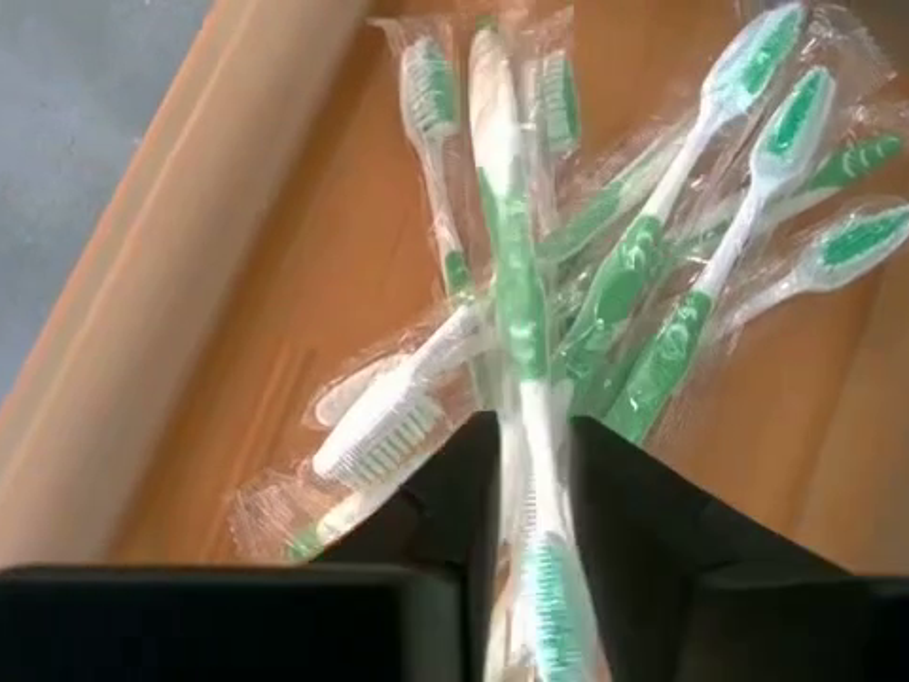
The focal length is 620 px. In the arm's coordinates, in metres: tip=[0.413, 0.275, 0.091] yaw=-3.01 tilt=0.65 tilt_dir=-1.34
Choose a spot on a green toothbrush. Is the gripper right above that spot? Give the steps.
Green toothbrush: pixel (514, 360)
Going straight down, the gripper lands at: (535, 469)
Offset right in the picture ≈ -0.004 m
Offset up in the picture ≈ 0.024 m
Picture right, in the arm's axes = (cos(yaw), sin(yaw)) = (cos(-3.01), sin(-3.01)) = (-0.991, -0.131)
Picture up, in the arm's axes = (-sin(yaw), cos(yaw)) = (0.131, -0.991)
Move = offset right * picture right + offset up * picture up = -0.004 * (-0.991, -0.131) + 0.024 * (0.131, -0.991) = (0.007, -0.023) m
New position = tip + move = (0.413, 0.275) + (0.007, -0.023) = (0.420, 0.252) m
Length of the move = sqrt(0.007^2 + (-0.023)^2) = 0.024 m
Lined up (within 0.02 m)? 0.024 >= 0.02, so no
